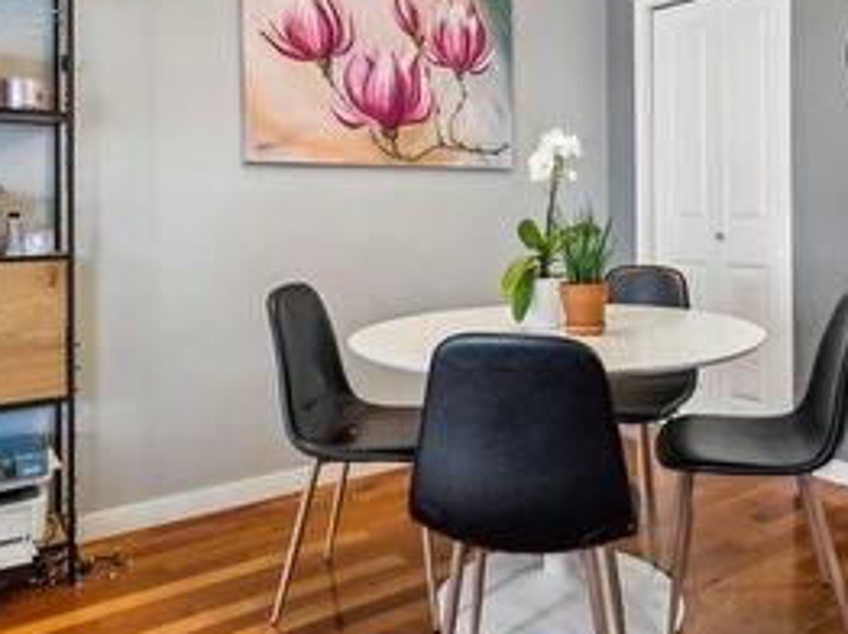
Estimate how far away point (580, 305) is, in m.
2.033
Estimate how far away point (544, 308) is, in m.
2.111
